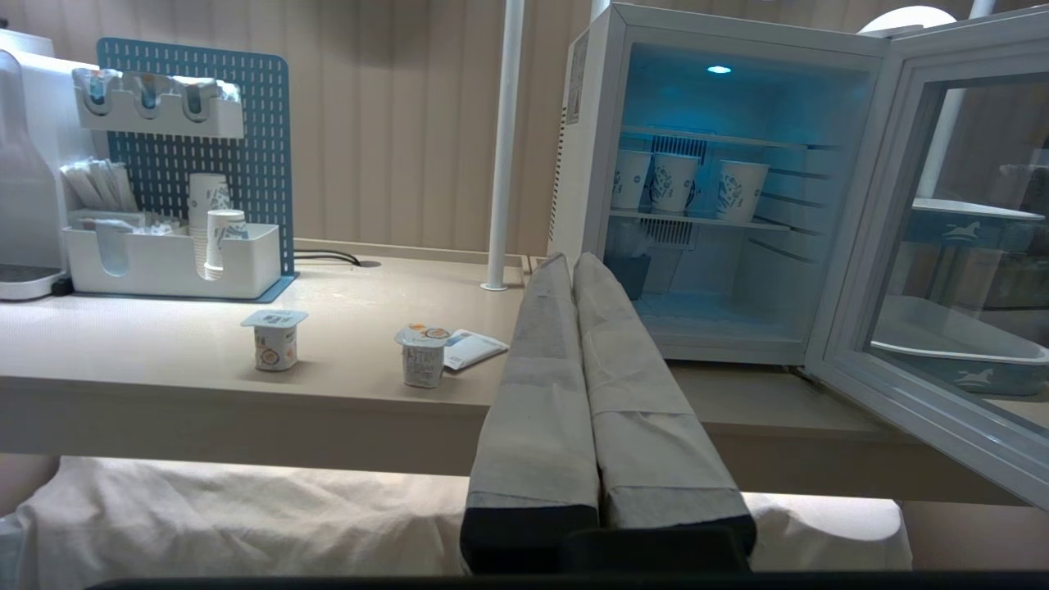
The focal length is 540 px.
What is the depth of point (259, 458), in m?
0.63
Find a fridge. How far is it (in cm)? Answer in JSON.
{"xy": [803, 173], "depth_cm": 79.0}
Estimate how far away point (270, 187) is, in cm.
96.3
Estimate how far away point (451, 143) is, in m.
1.20
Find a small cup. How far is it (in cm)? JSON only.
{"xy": [420, 338], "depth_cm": 64.1}
